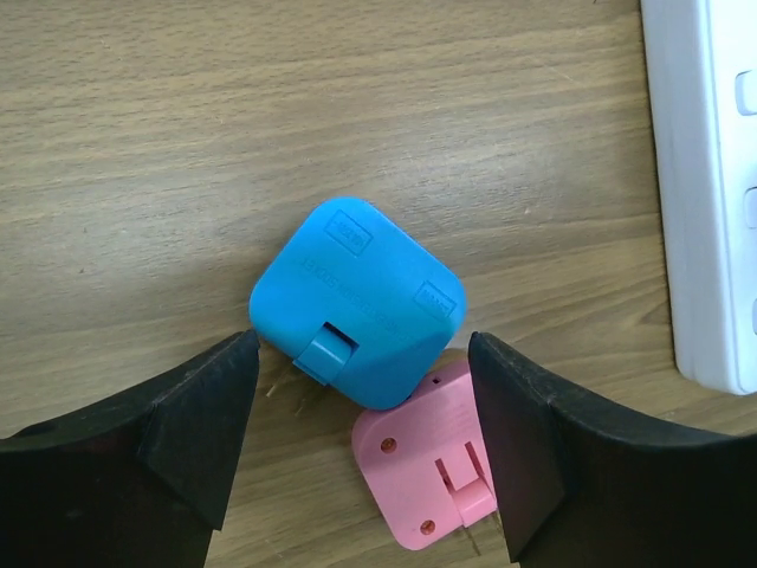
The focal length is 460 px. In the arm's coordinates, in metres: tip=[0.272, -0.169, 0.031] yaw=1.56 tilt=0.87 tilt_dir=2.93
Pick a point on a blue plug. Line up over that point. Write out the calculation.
Blue plug: at (355, 302)
Going straight down, the gripper lands at: (363, 341)
Error right in the picture ≈ -0.002 m
Error up in the picture ≈ 0.013 m
Picture right, in the arm's axes = (cos(yaw), sin(yaw)) = (cos(1.56), sin(1.56)) = (0.011, 1.000)
Picture up, in the arm's axes = (-sin(yaw), cos(yaw)) = (-1.000, 0.011)
Move = error right × picture right + error up × picture up = -0.002 × (0.011, 1.000) + 0.013 × (-1.000, 0.011) = (-0.013, -0.002) m
Goal = tip + move = (0.272, -0.169) + (-0.013, -0.002) = (0.259, -0.171) m
Length of the move = √((-0.013)² + (-0.002)²) = 0.013 m
Lined up before moving (within 0.02 m)? 0.013 < 0.02, so yes
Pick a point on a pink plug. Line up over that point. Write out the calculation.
Pink plug: at (432, 468)
Going straight down, the gripper lands at: (363, 341)
Error right in the picture ≈ 0.027 m
Error up in the picture ≈ -0.049 m
Picture right, in the arm's axes = (cos(yaw), sin(yaw)) = (cos(1.56), sin(1.56)) = (0.011, 1.000)
Picture up, in the arm's axes = (-sin(yaw), cos(yaw)) = (-1.000, 0.011)
Move = error right × picture right + error up × picture up = 0.027 × (0.011, 1.000) + (-0.049) × (-1.000, 0.011) = (0.049, 0.026) m
Goal = tip + move = (0.272, -0.169) + (0.049, 0.026) = (0.321, -0.143) m
Length of the move = √(0.049² + 0.026²) = 0.055 m
Lined up before moving (within 0.02 m)? 0.055 ≥ 0.02, so no
